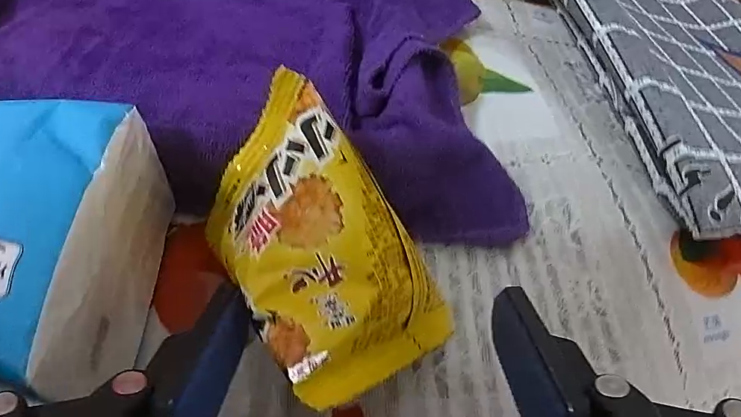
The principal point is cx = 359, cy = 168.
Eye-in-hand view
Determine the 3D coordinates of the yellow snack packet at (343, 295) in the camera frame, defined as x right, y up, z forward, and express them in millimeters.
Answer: (-6, -26, 98)
